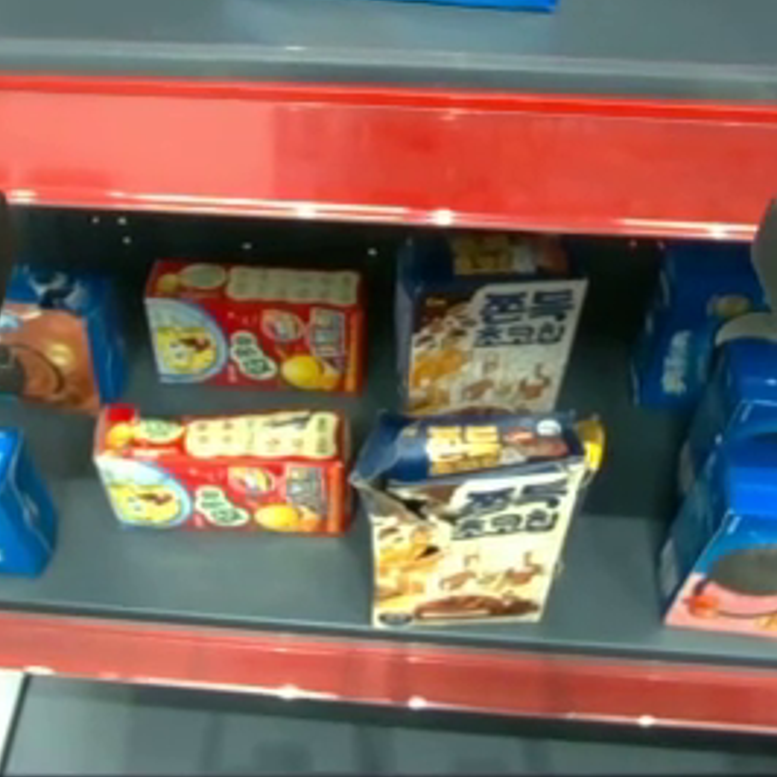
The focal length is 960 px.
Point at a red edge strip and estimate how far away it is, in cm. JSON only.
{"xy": [203, 147], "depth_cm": 28.6}
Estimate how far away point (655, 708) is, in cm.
57.9
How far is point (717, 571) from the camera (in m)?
0.52
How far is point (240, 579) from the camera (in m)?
0.59
